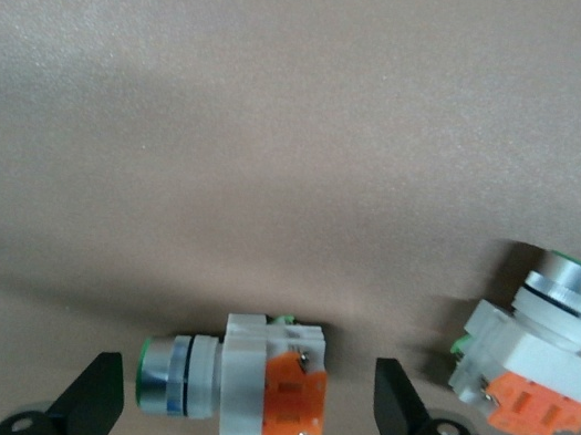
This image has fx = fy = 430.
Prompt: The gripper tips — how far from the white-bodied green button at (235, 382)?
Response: About 34 millimeters.

